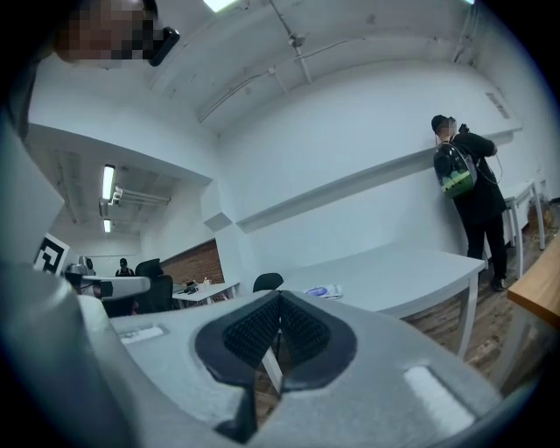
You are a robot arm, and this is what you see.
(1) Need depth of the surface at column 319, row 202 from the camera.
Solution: About 1324 mm.
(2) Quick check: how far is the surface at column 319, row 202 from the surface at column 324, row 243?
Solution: approx 423 mm
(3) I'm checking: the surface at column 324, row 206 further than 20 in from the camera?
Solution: Yes
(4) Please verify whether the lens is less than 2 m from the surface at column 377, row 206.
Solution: Yes
